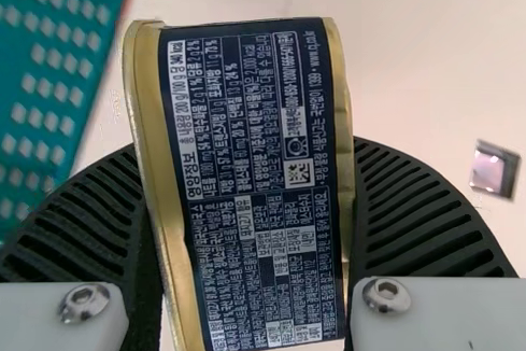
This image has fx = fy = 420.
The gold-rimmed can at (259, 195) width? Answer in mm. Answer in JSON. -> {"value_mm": 48}
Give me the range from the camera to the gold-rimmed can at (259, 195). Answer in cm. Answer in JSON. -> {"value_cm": 9.7}
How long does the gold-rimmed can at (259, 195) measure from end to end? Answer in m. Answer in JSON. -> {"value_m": 0.081}
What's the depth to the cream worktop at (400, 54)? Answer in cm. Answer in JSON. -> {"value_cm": 40.8}
